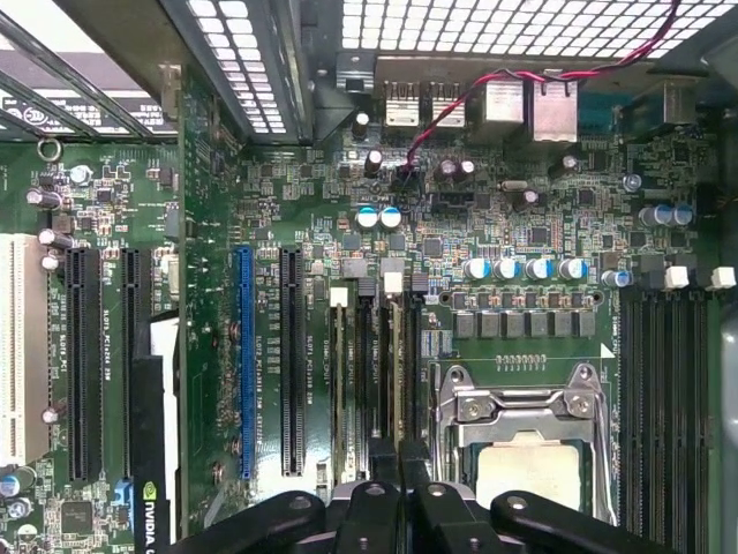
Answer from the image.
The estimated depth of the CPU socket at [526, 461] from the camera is 186mm.
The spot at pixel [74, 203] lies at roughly 181mm from the camera.
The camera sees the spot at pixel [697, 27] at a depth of 139mm.
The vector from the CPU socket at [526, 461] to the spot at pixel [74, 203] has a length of 211mm.
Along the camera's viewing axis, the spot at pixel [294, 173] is 187mm out.
